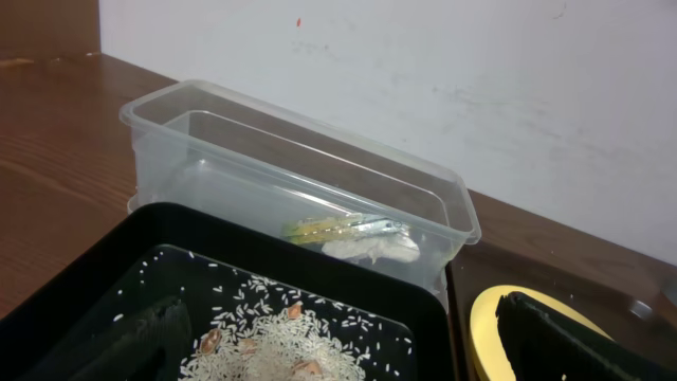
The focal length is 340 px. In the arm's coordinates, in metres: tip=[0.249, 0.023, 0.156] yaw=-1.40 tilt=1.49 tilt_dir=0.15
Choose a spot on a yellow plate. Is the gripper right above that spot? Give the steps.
Yellow plate: at (492, 364)
Going straight down, the gripper lands: below the image
Offset right in the image ≈ 0.192 m
Offset up in the image ≈ 0.114 m
Image right, in the arm's axes = (cos(yaw), sin(yaw)) = (cos(-1.40), sin(-1.40)) = (0.170, -0.985)
Image up, in the arm's axes = (-sin(yaw), cos(yaw)) = (0.985, 0.170)
Move = offset right × image right + offset up × image up = 0.192 × (0.170, -0.985) + 0.114 × (0.985, 0.170) = (0.145, -0.170) m
Target = tip + move = (0.249, 0.023) + (0.145, -0.170) = (0.394, -0.147) m
Length of the move = √(0.145² + (-0.170)²) = 0.223 m
Lined up (within 0.02 m)? 0.223 ≥ 0.02, so no
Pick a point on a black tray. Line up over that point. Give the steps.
Black tray: at (165, 228)
Going straight down, the gripper lands: below the image
Offset right in the image ≈ -0.110 m
Offset up in the image ≈ 0.168 m
Image right, in the arm's axes = (cos(yaw), sin(yaw)) = (cos(-1.40), sin(-1.40)) = (0.170, -0.985)
Image up, in the arm's axes = (-sin(yaw), cos(yaw)) = (0.985, 0.170)
Move = offset right × image right + offset up × image up = -0.110 × (0.170, -0.985) + 0.168 × (0.985, 0.170) = (0.147, 0.137) m
Target = tip + move = (0.249, 0.023) + (0.147, 0.137) = (0.396, 0.160) m
Length of the move = √(0.147² + 0.137²) = 0.201 m
Lined up before moving (within 0.02 m)? 0.201 ≥ 0.02, so no
